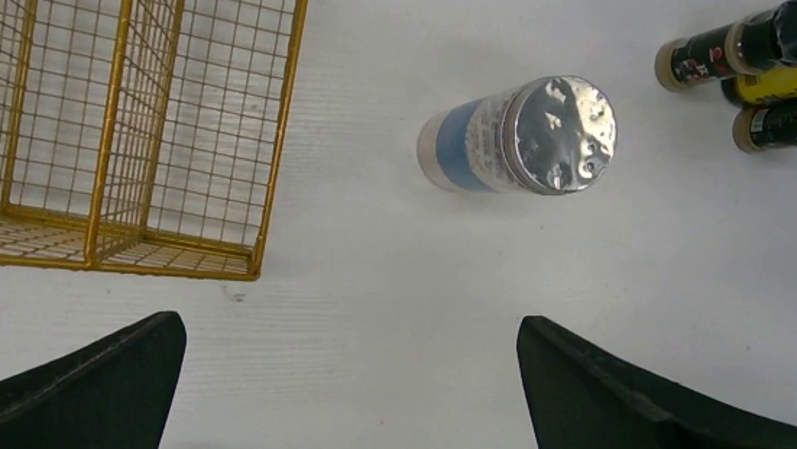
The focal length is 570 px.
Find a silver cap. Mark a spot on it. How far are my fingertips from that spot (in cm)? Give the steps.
Where the fingertips would meet: pixel (350, 321), depth ≈ 14.9 cm
Silver cap: pixel (559, 123), depth ≈ 26.9 cm
Ahead = object depth - fingertip depth = 26.9 - 14.9 = 12.0 cm
Right of the fingertips ≈ 9.5 cm
Down from the fingertips ≈ -8.0 cm
Total distance = sqrt(ahead^2 + right^2 + down^2) = sqrt(12.0^2 + 9.5^2 + (-8.0)^2) = 17.3 cm
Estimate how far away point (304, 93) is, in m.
0.386
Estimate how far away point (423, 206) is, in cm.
41.4
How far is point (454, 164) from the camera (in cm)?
34.7
